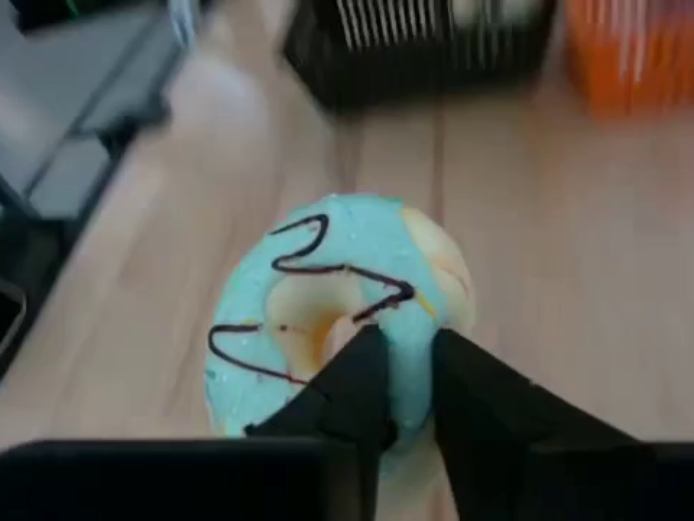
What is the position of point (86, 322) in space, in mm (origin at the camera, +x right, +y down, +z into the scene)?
(-137, 32, 247)

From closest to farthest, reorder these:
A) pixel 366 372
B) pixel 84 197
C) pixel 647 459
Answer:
pixel 647 459 < pixel 366 372 < pixel 84 197

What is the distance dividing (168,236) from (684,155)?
25.9 centimetres

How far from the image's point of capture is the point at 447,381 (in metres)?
0.085

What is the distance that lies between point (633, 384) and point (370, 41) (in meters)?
0.206

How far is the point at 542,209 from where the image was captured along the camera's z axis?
0.203 meters

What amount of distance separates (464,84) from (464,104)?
11 mm

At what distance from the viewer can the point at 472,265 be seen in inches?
7.77

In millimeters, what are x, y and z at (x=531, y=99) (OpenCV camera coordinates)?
(98, -86, 245)

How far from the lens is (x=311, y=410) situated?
66 mm

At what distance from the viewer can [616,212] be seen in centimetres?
19.1

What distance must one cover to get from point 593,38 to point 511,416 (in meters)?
0.217

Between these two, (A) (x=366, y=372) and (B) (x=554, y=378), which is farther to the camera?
(B) (x=554, y=378)

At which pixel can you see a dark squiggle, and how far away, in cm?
(318,268), 11.3 cm

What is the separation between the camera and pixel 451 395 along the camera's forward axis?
83 mm

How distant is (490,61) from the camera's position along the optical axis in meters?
0.241

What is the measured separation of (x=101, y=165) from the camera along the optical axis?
33.4 cm

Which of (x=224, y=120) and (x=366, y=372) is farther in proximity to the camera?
(x=224, y=120)
